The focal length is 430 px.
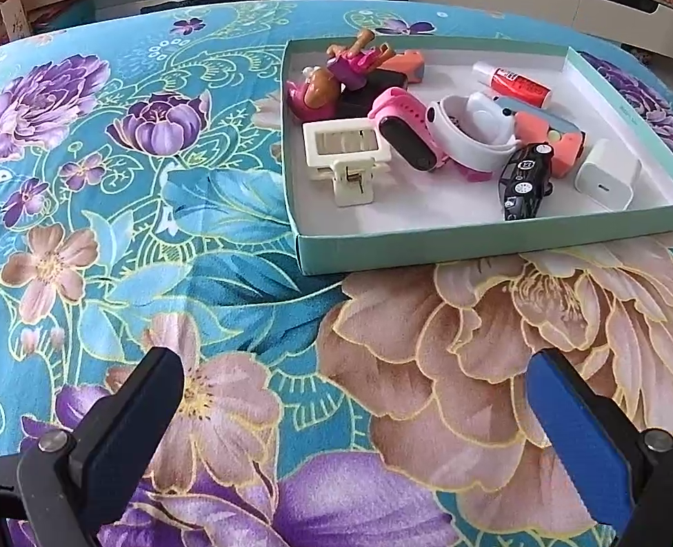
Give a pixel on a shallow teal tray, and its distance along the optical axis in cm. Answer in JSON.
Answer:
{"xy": [492, 241], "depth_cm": 21.6}

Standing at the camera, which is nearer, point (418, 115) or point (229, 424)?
point (229, 424)

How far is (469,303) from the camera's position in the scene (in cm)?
21.1

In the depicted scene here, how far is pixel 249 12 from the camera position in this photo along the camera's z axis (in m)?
0.416

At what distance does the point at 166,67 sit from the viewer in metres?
0.354

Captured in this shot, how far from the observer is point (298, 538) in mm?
147

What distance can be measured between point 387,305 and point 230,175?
5.34 inches

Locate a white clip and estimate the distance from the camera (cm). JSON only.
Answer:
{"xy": [344, 148], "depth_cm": 24.7}

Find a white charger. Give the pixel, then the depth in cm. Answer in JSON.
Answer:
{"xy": [607, 176], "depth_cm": 23.3}

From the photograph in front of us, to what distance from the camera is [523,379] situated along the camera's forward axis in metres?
0.186

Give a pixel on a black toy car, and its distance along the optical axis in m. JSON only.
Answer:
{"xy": [527, 179], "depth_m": 0.219}

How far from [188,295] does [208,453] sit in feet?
0.273

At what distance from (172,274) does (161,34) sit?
33.8 cm

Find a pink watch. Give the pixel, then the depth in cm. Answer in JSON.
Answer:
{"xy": [403, 121], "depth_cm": 22.8}

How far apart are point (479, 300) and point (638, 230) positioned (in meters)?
0.131

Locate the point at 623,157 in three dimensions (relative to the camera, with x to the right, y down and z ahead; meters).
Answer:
(0.202, -0.077, 0.239)

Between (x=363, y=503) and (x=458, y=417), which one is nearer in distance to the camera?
(x=363, y=503)

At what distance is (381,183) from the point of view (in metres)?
0.260

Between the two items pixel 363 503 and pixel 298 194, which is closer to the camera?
pixel 363 503

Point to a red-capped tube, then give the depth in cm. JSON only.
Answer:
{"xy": [513, 81], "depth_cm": 31.0}

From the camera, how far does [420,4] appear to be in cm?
43.6

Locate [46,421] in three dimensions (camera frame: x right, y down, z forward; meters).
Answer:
(-0.144, 0.078, 0.166)

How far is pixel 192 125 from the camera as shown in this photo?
0.305 m
